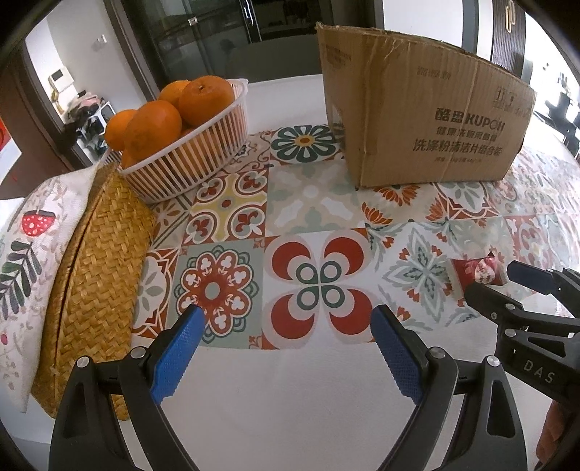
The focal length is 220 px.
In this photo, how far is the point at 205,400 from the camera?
137mm

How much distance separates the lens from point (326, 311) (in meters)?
0.161

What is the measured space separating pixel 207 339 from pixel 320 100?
1.330 ft

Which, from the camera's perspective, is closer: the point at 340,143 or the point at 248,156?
the point at 340,143

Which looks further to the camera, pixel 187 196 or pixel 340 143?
pixel 187 196

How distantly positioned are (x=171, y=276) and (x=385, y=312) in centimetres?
19.3

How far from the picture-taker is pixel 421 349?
0.069 m

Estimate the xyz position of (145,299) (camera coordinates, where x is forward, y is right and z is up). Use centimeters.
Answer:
(19.1, -14.6, -5.5)

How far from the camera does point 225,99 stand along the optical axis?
20.6 cm

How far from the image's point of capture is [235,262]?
0.196 meters

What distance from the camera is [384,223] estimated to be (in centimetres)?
19.1

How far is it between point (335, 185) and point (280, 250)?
92 mm

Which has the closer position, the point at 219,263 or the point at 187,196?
the point at 219,263

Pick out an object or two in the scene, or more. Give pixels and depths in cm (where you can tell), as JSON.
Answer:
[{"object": "cardboard box", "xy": [417, 109], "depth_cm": 12.7}, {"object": "floral cushion", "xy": [25, 261]}]

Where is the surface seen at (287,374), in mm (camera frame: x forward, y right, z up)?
(142, 0, -92)

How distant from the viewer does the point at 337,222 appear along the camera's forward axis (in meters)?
0.200

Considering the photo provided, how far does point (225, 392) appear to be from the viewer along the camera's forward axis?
139 millimetres

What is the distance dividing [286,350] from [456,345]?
13.6 cm
